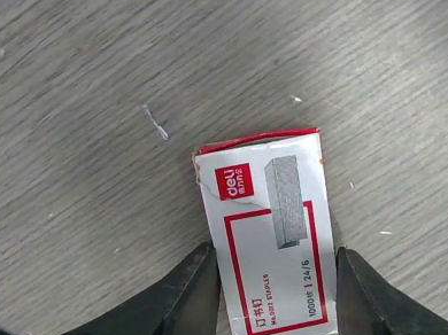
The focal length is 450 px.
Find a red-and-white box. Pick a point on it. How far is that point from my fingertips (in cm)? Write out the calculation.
Where the fingertips would meet: at (274, 254), depth ≈ 14.9 cm
Red-and-white box: at (262, 181), depth ≈ 13.3 cm
Ahead = object depth - fingertip depth = 13.3 - 14.9 = -1.6 cm
Right of the fingertips ≈ -0.3 cm
Down from the fingertips ≈ -2.3 cm
Distance = √(ahead² + right² + down²) = √((-1.6)² + (-0.3)² + (-2.3)²) = 2.8 cm
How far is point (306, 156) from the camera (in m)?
0.132
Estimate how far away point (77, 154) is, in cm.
14.0
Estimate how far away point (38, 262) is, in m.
0.147
